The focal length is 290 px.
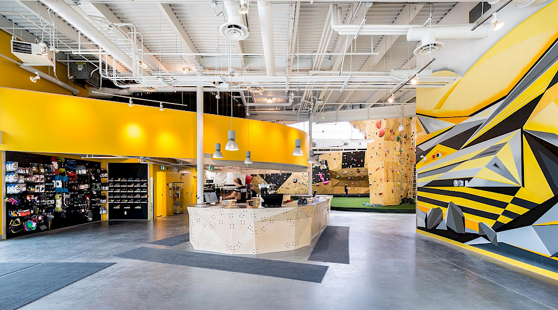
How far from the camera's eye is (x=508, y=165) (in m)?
5.62

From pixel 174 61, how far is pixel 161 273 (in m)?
7.42

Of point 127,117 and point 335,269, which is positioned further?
point 127,117

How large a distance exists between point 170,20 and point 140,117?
348 centimetres

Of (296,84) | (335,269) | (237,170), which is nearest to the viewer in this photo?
(335,269)

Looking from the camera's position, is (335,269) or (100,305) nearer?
(100,305)

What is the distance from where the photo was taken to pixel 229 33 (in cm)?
430

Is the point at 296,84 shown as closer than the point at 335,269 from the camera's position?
No

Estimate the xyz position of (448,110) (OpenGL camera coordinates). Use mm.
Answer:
(4363, 1141, -7434)

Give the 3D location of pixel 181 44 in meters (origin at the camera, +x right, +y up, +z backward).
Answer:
(-2.90, 3.29, -8.63)

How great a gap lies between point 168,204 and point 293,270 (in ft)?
31.7

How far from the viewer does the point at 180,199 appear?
14211mm

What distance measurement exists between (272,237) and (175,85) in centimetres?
527

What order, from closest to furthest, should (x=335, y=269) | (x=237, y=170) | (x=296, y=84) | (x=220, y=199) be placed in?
1. (x=335, y=269)
2. (x=296, y=84)
3. (x=220, y=199)
4. (x=237, y=170)

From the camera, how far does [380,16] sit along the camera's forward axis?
24.2ft

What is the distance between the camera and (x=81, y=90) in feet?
35.9

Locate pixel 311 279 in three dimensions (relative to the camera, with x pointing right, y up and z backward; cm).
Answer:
(51, -195, -452)

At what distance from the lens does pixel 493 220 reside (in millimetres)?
5945

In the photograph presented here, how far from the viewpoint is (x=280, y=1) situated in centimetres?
521

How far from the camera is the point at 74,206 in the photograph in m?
10.1

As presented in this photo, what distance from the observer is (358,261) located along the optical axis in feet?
18.0

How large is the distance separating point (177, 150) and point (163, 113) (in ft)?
4.20

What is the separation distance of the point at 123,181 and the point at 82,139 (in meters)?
3.77
